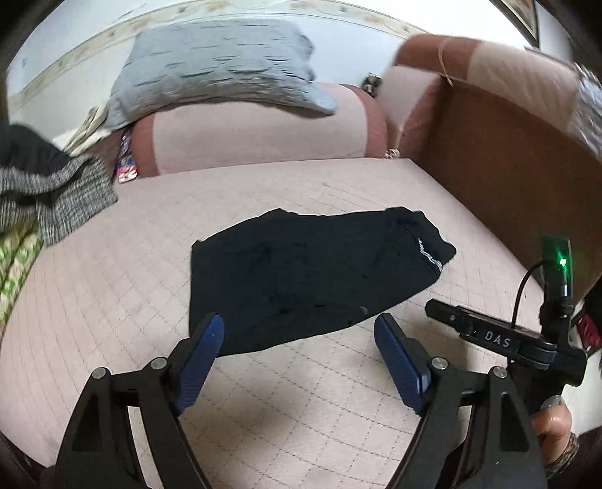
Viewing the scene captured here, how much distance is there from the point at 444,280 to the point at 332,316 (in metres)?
0.207

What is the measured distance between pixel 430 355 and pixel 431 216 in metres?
0.332

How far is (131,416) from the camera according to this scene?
149 mm

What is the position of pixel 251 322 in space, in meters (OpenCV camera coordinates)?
(-0.055, 0.079, 0.254)

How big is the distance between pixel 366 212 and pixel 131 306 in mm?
411

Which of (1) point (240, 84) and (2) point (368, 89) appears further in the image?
(2) point (368, 89)

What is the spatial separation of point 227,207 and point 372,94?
76.1cm

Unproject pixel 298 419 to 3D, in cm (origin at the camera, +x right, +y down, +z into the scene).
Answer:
(-0.1, 16.1, 18.3)

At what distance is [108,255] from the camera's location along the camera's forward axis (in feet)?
1.016

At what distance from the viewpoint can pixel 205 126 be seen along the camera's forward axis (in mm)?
521

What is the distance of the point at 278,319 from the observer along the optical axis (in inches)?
10.26

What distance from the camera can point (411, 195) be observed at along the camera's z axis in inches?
20.38

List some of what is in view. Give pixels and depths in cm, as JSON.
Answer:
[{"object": "black pants", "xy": [309, 278], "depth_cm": 30.5}, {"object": "sofa seat", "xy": [112, 301], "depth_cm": 25.0}]

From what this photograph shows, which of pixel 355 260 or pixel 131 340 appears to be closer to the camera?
pixel 131 340

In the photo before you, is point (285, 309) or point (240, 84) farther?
point (240, 84)

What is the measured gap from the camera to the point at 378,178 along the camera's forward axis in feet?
1.844

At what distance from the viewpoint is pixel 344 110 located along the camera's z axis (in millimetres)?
586

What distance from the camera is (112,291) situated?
10.26 inches
